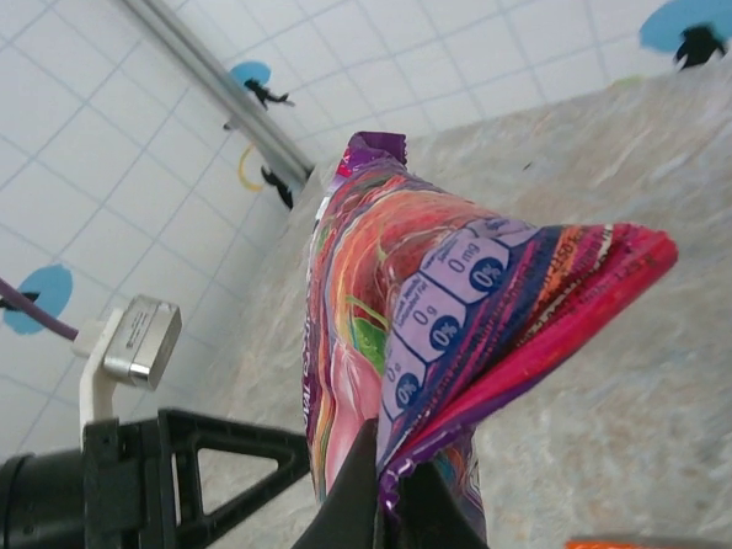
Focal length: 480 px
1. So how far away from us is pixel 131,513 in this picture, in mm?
196
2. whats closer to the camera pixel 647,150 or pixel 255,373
pixel 647,150
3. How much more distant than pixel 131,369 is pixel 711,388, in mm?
42
